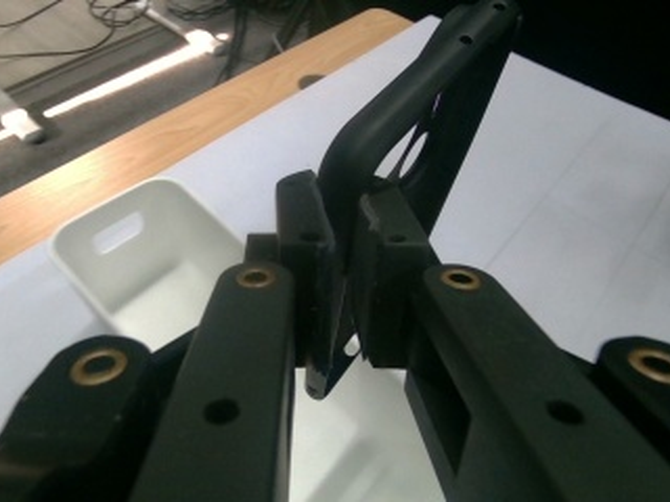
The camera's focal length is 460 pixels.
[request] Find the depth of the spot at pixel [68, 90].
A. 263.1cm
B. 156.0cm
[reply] B.
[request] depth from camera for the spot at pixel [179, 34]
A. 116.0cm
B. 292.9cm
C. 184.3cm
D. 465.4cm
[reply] C.
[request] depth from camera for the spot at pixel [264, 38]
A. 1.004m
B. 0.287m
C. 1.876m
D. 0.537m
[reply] C.
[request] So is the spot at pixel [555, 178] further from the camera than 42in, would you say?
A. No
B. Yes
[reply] A.
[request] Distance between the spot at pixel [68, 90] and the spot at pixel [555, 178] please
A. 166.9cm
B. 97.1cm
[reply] A.
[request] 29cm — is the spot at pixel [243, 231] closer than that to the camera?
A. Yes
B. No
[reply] B.
